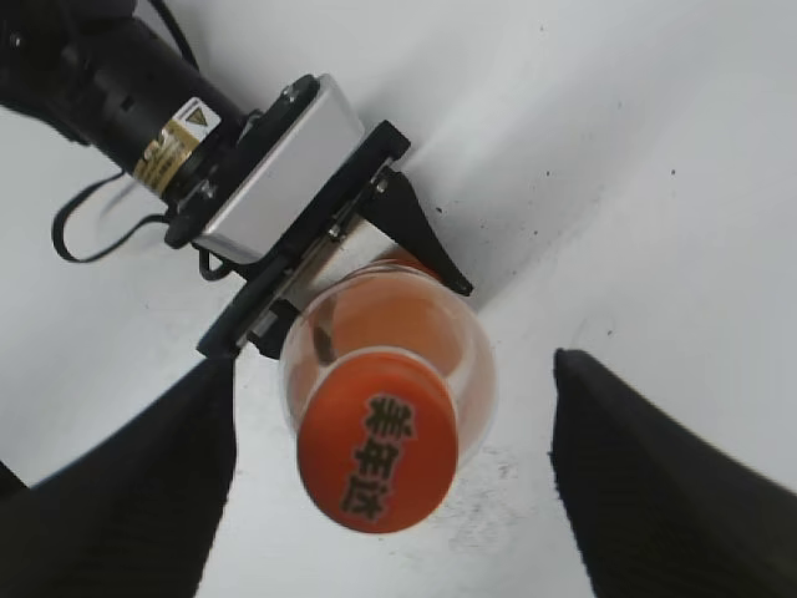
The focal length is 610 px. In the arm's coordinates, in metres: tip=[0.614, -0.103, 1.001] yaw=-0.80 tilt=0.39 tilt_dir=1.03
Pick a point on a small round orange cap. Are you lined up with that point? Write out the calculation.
Small round orange cap: at (376, 457)
Where the gripper would land: (395, 403)
Gap right in the picture ≈ -0.001 m
Gap up in the picture ≈ -0.006 m
Picture right, in the arm's axes = (cos(yaw), sin(yaw)) = (cos(-0.80), sin(-0.80)) = (0.697, -0.717)
Picture up, in the arm's axes = (-sin(yaw), cos(yaw)) = (0.717, 0.697)
Move = gap right × picture right + gap up × picture up = -0.001 × (0.697, -0.717) + (-0.006) × (0.717, 0.697) = (-0.005, -0.003) m
Target = tip + move = (0.614, -0.103) + (-0.005, -0.003) = (0.609, -0.106) m
Distance to move = √((-0.005)² + (-0.003)²) = 0.006 m
Lined up (within 0.02 m)? 0.006 < 0.02, so yes
